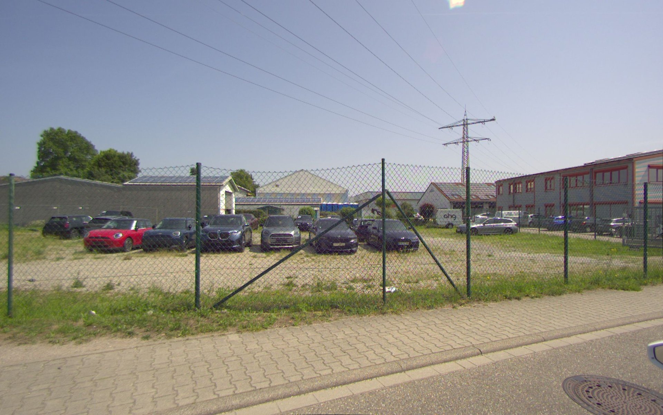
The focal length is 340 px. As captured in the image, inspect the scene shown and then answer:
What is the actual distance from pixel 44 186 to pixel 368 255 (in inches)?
1525

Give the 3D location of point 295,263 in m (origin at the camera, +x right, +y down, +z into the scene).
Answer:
(-1.31, 1.75, 11.51)

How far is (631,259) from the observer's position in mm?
12616

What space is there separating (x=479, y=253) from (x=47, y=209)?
42.1 m

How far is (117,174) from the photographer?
238 feet

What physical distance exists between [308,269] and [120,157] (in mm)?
81577

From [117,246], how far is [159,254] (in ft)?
9.34

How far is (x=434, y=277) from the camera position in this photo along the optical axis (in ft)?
31.2

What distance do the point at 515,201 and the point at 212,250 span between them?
46631 mm

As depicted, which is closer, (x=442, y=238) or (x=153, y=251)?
(x=153, y=251)

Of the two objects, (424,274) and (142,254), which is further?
(142,254)

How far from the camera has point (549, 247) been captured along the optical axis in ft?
56.3

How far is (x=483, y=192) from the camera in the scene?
78950 millimetres

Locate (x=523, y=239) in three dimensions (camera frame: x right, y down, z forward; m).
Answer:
(11.53, 1.70, 20.70)

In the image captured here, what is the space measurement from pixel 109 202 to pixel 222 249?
28.5 m

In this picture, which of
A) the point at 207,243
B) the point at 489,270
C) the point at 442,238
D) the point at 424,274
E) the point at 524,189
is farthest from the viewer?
the point at 524,189

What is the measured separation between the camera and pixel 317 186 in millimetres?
76071

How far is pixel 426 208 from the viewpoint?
127ft

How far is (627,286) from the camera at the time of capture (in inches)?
256

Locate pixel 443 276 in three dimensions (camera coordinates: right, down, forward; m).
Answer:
(3.08, 1.80, 9.56)

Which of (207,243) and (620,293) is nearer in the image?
(620,293)

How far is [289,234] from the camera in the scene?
15344mm

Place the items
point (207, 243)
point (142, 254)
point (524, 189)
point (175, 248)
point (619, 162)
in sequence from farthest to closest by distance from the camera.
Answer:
point (524, 189), point (619, 162), point (175, 248), point (207, 243), point (142, 254)
